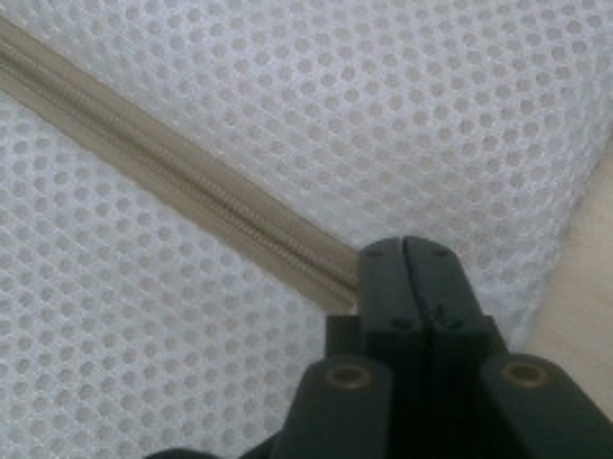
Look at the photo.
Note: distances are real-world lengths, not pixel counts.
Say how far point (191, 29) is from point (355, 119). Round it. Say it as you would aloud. Four centimetres.
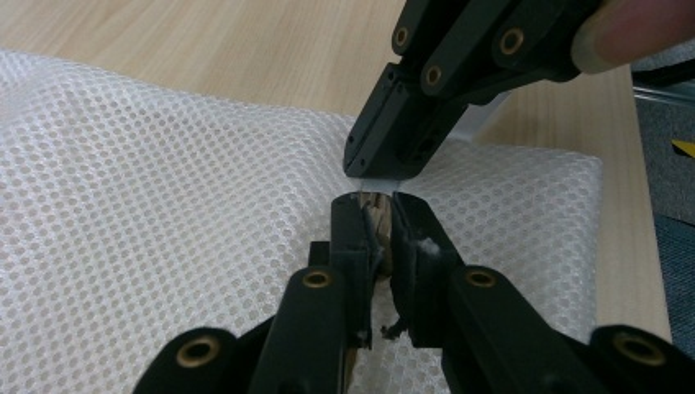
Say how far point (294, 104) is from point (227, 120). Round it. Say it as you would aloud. Three centimetres.
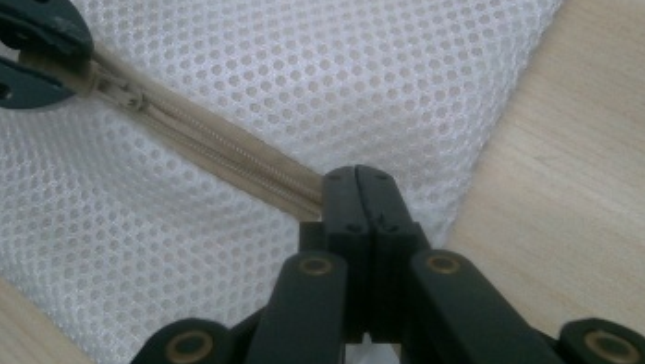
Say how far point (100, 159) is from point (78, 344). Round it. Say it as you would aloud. Six centimetres.
